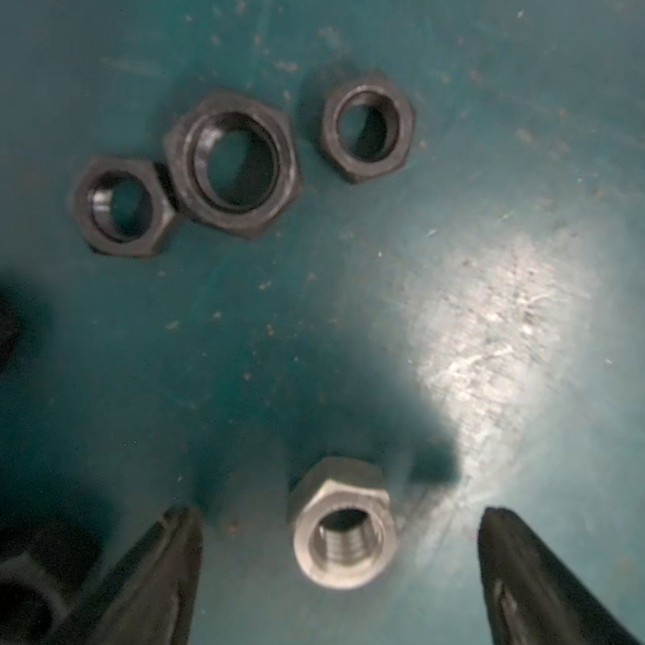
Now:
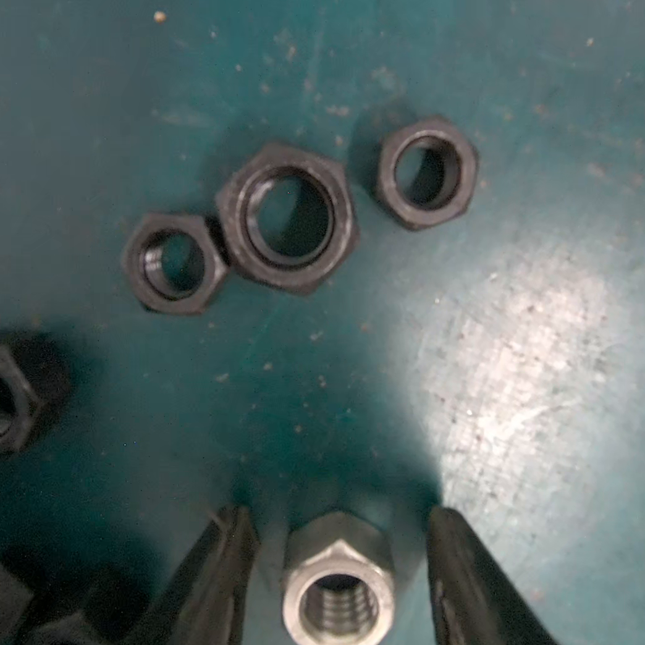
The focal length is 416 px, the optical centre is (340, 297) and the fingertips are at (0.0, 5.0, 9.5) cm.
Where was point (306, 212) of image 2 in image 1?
[254, 164]
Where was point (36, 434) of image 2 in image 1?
out of view
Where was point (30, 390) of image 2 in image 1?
out of view
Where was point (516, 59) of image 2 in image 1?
[454, 27]
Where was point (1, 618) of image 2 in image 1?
out of view
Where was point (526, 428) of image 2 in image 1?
[461, 376]
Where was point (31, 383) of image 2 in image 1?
out of view
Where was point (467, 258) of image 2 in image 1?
[407, 214]
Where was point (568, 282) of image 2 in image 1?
[500, 239]
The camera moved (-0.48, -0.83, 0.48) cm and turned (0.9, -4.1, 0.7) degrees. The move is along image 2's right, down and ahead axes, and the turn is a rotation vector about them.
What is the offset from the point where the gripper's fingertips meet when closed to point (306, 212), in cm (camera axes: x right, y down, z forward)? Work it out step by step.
Same point in image 1: (254, 164)
Lens distortion: small
With the camera's turn undone = (254, 164) rotated by (-0.9, 4.1, -0.7) degrees = (283, 174)
Parallax in y = 174 - 212 = -38 px
Pixels from centre = 174 - 297 = -123 px
Depth = (focal length × move down - pixels from centre × move ahead) / parallax = (416 × (-0.83) - (-123) × 0.48) / (-38) = (-345.28 - (-59.04)) / (-38) = -286.24 / (-38) = 7.5 cm
Right of the camera = (x - centre x) × depth / focal length = (306 - 340) × 7.5 / 416 = -0.6 cm
Down from the camera = (y - centre y) × depth / focal length = (212 - 297) × 7.5 / 416 = -1.5 cm
Offset = (right, down, depth) - fingertips = (-0.6, -1.5, 7.5) - (0.0, 5.0, 9.5) = (-0.6, -6.5, -2.0) cm
Between the fingers? no
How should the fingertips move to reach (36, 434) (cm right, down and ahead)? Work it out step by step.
Same point in image 1: out of view, so can't triangulate
Depth ≈ 8.1 cm
Right of the camera ≈ -6.0 cm
Down from the camera ≈ 2.5 cm
Offset = (right, down, depth) - fingertips = (-6.0, 2.5, 8.1) - (0.0, 5.0, 9.5) = (-6.0, -2.5, -1.4) cm
Between the fingers? no
